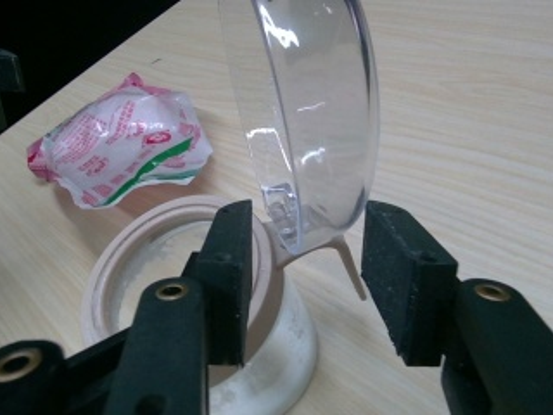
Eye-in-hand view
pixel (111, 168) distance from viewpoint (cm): 28
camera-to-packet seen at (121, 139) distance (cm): 31
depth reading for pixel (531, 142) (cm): 25
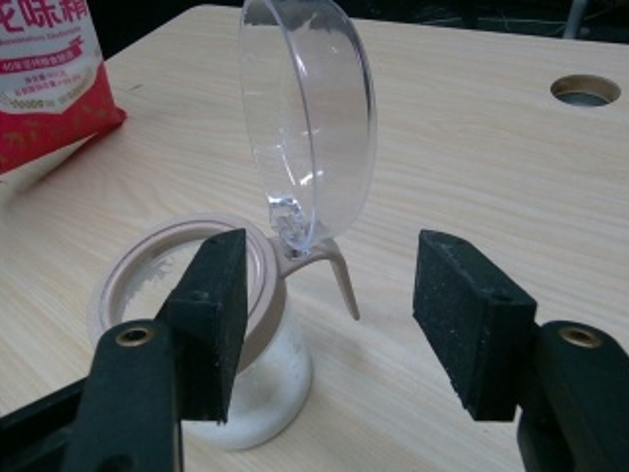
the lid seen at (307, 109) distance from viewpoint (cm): 10
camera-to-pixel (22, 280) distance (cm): 31
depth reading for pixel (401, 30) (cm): 48
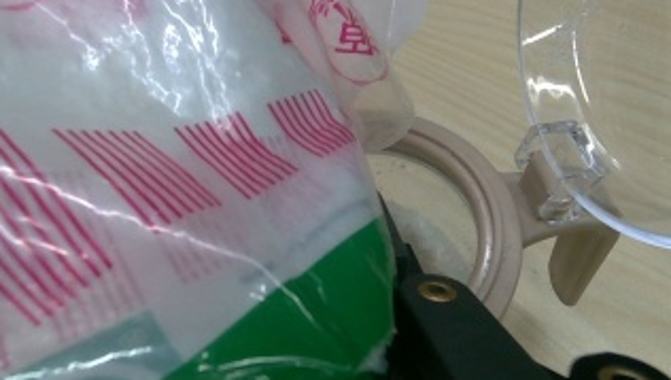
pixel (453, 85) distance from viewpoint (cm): 27
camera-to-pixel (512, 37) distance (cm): 28
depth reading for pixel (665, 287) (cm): 19
